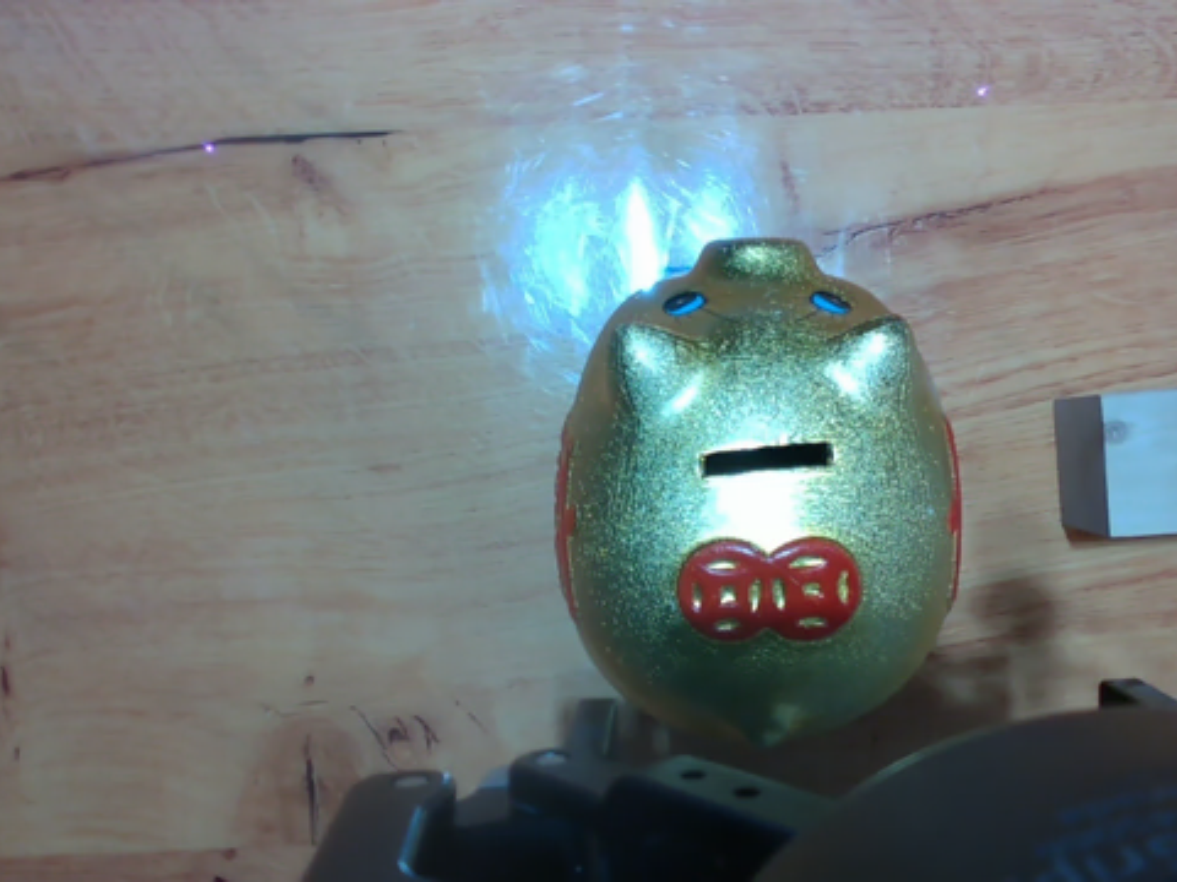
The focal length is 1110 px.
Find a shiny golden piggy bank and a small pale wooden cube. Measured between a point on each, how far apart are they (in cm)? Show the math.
Shiny golden piggy bank: pixel (758, 476), depth: about 30.8 cm
Small pale wooden cube: pixel (1158, 461), depth: about 37.6 cm
Offset in the image plane: about 14.1 cm
Depth offset = 37.6 - 30.8 = 6.8 cm
Total distance = sqrt(offset in the image plane^2 + depth offset^2) = sqrt(14.1^2 + 6.8^2) = 15.7 cm
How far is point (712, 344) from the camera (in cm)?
32.0
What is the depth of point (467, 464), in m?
0.427
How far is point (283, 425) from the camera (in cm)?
42.7
